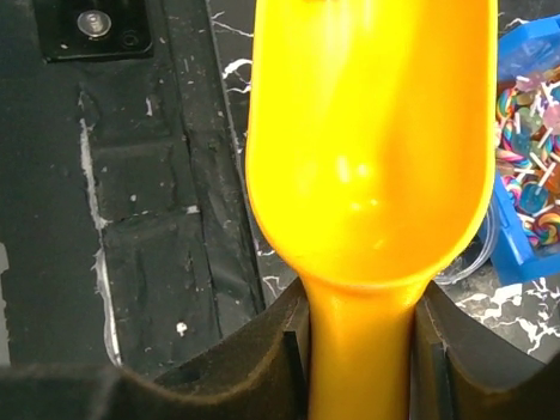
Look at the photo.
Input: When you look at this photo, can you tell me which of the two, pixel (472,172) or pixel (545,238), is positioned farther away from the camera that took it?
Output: pixel (545,238)
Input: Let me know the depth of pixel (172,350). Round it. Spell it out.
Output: thirty-four centimetres
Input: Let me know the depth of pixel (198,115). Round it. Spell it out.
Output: thirty-nine centimetres
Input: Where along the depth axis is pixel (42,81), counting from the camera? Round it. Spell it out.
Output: thirty-seven centimetres
